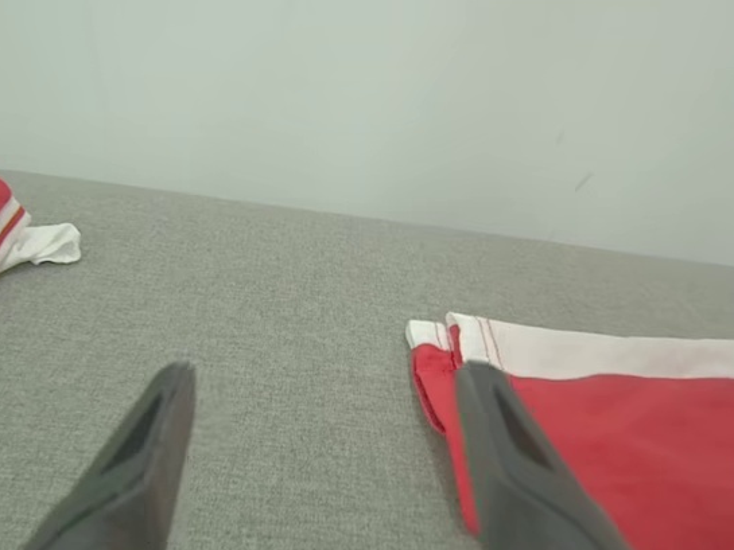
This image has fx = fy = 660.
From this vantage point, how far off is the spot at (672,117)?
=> approx. 58.8cm
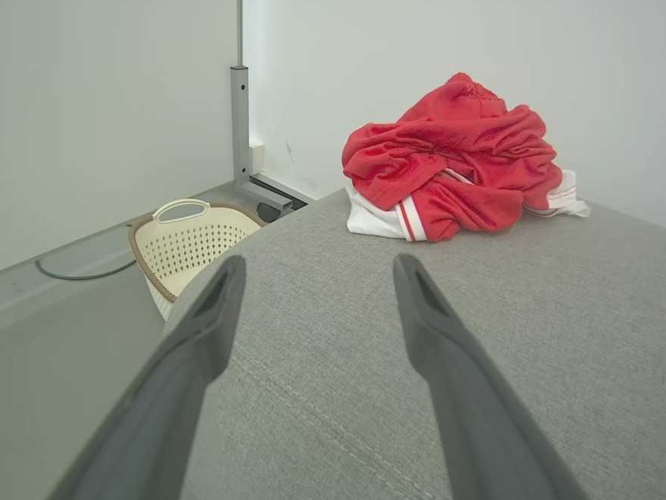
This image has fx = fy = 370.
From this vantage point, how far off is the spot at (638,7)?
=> approx. 53.1cm
